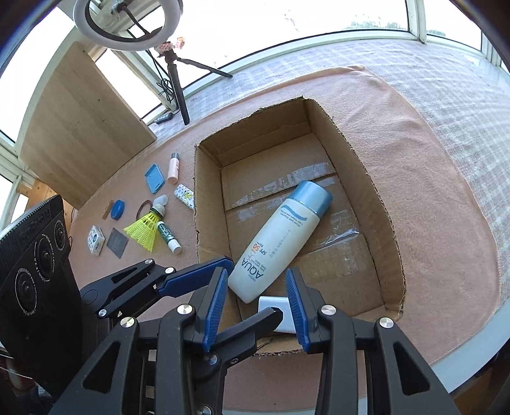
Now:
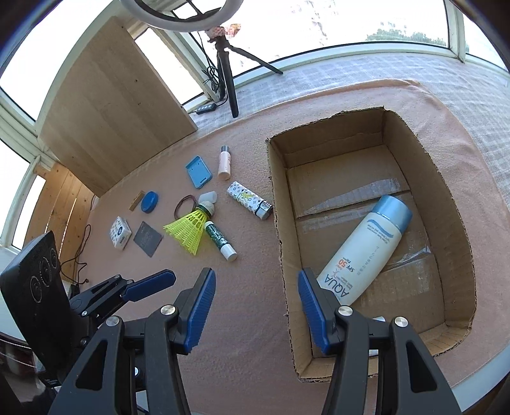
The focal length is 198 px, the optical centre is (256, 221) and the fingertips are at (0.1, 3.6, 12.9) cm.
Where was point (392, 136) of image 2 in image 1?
[316, 123]
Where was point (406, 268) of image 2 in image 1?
[330, 249]
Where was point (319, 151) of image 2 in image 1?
[248, 148]
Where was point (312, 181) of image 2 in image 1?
[241, 176]
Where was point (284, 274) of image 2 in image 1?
[199, 258]
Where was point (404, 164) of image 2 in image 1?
[329, 149]
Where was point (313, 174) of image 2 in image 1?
[243, 169]
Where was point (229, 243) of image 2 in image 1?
[175, 238]
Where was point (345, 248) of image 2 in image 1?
[260, 234]
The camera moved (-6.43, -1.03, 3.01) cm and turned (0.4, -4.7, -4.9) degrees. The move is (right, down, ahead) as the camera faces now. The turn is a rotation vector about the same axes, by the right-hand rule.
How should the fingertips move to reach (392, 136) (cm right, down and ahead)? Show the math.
Same point in image 1: (316, 123)
Lens distortion: too large to triangulate
Depth ≈ 18.4 cm
Right of the camera ≈ 16.9 cm
Down from the camera ≈ -10.5 cm
Offset = (right, down, depth) − fingertips = (16.9, -10.5, 18.4) − (0.1, 3.6, 12.9) = (16.8, -14.1, 5.5) cm
Is that point where the fingertips would close? no
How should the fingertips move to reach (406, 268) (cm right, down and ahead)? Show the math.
Same point in image 1: (330, 249)
Lens distortion: too large to triangulate
Depth ≈ 15.4 cm
Right of the camera ≈ 15.4 cm
Down from the camera ≈ 4.8 cm
Offset = (right, down, depth) − fingertips = (15.4, 4.8, 15.4) − (0.1, 3.6, 12.9) = (15.3, 1.2, 2.5) cm
Is that point where the fingertips would close? no
